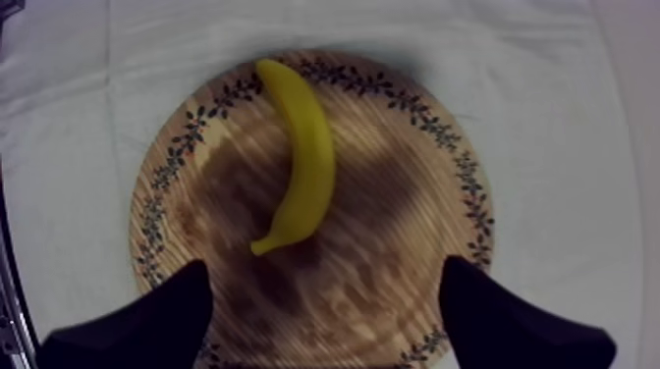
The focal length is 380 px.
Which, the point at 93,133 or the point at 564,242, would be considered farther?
the point at 564,242

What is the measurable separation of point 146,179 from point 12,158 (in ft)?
0.523

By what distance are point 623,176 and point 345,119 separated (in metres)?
0.326

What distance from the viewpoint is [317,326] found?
0.990 feet

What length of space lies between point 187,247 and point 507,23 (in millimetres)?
360

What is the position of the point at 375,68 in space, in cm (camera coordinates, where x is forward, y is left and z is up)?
(30.3, -2.9, 9.7)

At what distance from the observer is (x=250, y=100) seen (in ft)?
0.958

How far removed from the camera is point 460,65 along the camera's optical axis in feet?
1.055

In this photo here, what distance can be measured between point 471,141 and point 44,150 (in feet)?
1.274

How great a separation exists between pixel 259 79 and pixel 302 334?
211mm

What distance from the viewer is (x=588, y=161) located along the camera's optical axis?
342 mm

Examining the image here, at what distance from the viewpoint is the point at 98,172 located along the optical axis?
0.914ft

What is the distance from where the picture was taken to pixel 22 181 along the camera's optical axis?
266 mm

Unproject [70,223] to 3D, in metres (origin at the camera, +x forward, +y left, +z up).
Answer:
(0.274, 0.238, -0.033)

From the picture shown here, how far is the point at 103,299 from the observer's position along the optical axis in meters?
0.278

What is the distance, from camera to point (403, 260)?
31.1 centimetres

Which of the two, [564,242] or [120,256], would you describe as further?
[564,242]

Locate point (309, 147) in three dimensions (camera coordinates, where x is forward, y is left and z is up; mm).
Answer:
(270, 22, 27)

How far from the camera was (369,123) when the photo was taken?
30.7 centimetres

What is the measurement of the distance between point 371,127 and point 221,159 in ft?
0.405

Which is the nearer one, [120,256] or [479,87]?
[120,256]
